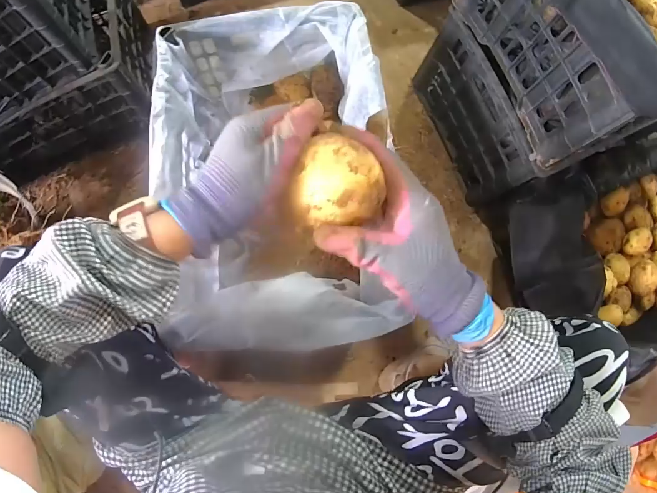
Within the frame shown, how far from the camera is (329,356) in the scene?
2.578 ft

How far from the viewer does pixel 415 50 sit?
0.88 m

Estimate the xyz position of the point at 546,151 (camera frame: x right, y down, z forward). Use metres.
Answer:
(0.342, -0.136, 0.514)

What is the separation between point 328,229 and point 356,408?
1.088ft

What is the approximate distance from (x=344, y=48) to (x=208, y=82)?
303 millimetres

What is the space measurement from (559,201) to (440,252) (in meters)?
0.41

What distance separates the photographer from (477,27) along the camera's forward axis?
1.766 ft

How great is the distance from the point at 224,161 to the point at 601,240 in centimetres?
77.5

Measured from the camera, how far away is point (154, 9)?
836mm

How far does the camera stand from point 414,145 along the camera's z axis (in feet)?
2.72

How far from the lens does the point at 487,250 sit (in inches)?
32.04

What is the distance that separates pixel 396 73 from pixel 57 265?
837 millimetres

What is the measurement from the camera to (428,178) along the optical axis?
32.52 inches

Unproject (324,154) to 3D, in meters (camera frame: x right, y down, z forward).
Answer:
(-0.002, -0.063, 0.260)

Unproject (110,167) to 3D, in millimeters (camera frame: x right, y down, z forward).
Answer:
(-502, -176, 777)

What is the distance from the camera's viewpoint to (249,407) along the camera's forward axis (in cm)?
44.3

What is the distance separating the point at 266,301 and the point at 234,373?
0.834 ft

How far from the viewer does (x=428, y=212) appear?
27.6cm
